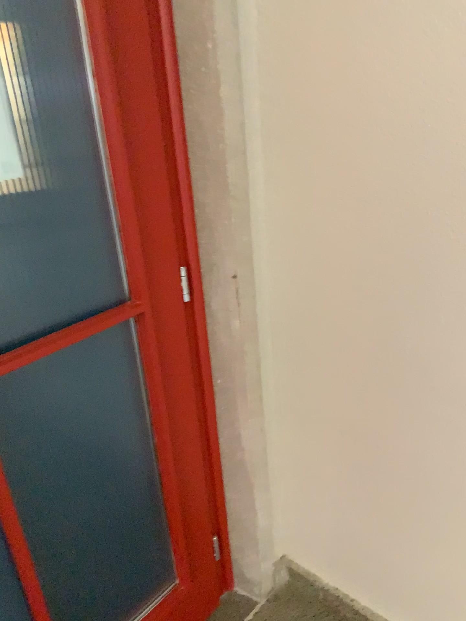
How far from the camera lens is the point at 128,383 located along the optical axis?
1231 mm

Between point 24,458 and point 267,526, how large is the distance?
3.08 ft

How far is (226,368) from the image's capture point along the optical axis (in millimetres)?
1331

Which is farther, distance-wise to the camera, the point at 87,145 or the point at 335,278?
the point at 335,278

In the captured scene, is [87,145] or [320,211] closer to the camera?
[87,145]

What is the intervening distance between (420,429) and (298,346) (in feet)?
1.17

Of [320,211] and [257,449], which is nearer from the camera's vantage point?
[320,211]

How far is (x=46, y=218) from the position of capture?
100 centimetres

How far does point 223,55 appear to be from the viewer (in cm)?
107

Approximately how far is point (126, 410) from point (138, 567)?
0.46 m

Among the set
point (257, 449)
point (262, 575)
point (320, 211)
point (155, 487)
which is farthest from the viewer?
point (262, 575)

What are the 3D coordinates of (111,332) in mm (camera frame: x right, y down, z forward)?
(-272, 65, 1173)

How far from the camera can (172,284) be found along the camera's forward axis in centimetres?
123

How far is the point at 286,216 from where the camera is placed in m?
1.25

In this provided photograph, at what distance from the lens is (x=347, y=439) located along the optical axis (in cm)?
137

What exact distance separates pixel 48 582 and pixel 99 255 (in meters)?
0.71

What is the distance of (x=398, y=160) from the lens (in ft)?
3.36

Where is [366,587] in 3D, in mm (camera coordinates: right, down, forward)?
(394, 830, 1519)

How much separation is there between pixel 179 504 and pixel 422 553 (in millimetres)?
643

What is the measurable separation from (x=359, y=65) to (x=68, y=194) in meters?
0.62

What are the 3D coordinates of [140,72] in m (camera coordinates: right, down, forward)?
(-0.18, -0.46, 1.04)

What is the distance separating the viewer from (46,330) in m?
0.99

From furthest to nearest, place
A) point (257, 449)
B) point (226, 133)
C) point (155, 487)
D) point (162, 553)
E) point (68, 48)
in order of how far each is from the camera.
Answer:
point (257, 449), point (162, 553), point (155, 487), point (226, 133), point (68, 48)
